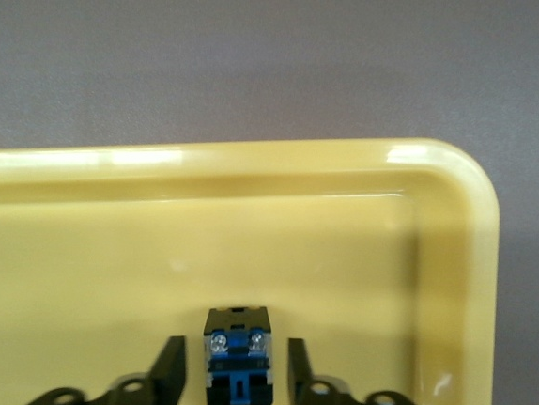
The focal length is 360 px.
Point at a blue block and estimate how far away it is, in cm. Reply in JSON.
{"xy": [236, 371], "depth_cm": 15.7}
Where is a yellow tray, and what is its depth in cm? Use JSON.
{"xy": [72, 282], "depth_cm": 18.6}
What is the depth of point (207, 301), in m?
0.189
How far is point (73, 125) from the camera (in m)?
0.179
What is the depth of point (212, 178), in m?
0.153
